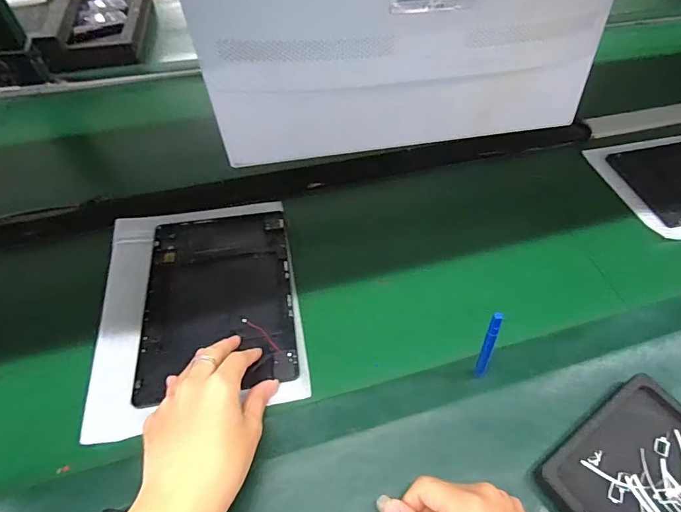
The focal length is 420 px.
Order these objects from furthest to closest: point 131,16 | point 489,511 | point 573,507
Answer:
1. point 131,16
2. point 573,507
3. point 489,511

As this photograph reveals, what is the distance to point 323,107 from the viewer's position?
47.4 cm

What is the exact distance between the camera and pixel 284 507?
345mm

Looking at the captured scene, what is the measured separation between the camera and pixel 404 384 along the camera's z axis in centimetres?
40.1

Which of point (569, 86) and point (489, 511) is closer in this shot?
point (489, 511)

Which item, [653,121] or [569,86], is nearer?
[569,86]

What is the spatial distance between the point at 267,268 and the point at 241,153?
0.429ft

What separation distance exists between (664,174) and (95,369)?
2.503 feet

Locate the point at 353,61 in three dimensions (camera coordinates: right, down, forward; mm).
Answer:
(16, -181, 415)

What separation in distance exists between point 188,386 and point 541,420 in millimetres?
309

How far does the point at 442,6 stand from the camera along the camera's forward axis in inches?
15.35

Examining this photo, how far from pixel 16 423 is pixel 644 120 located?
3.004 feet

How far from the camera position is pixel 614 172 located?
58.2 cm

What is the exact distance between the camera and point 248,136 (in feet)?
1.56

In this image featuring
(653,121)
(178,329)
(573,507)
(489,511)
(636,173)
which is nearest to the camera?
(489,511)

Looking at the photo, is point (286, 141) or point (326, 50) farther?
point (286, 141)

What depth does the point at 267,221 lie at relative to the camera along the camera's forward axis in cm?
55.3

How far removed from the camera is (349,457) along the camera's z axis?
35.9 cm

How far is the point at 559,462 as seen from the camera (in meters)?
0.33

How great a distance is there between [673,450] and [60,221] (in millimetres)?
716

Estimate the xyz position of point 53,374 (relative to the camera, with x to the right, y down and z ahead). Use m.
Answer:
(-0.278, 0.119, 0.445)

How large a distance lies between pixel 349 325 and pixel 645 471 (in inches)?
11.97

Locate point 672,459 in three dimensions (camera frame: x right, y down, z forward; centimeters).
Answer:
(29.1, 17.8, 32.6)
